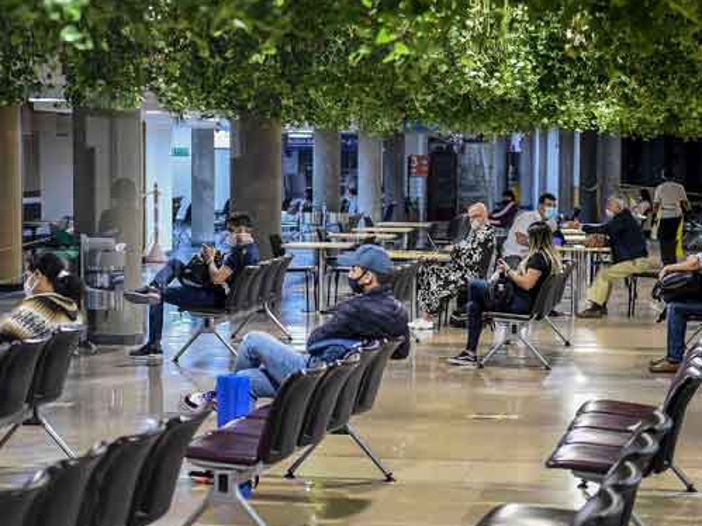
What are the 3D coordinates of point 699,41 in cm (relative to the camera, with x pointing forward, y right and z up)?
(862, 190, 121)

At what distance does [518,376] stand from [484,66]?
8.63 ft

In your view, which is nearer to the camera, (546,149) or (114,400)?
(114,400)

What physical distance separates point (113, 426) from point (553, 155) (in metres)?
43.2

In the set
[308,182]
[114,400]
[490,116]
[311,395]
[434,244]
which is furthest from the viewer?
[308,182]

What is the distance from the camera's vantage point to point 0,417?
8116 millimetres

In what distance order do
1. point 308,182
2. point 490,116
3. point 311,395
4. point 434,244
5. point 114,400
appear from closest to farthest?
point 311,395 → point 114,400 → point 490,116 → point 434,244 → point 308,182

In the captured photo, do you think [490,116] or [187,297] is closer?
[187,297]

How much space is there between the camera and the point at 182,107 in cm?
1397

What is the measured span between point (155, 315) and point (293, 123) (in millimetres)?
5002

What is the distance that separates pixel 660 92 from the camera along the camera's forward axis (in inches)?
468

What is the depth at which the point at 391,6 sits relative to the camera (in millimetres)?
4699

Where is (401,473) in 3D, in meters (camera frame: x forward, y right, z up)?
(8.91, 0.29, -1.19)

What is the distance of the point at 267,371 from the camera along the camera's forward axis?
9.08 m

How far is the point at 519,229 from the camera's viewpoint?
17824 mm

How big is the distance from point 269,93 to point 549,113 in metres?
3.93

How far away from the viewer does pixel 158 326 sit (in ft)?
44.9

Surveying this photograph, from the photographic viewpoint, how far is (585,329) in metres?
16.9

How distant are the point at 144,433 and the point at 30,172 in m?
22.5

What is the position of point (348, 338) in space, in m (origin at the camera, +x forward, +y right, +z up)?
(9.27, -0.02, -0.44)

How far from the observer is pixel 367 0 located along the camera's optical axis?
4.67 m

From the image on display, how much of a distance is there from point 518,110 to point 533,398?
17.8 ft

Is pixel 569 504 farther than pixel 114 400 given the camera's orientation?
No
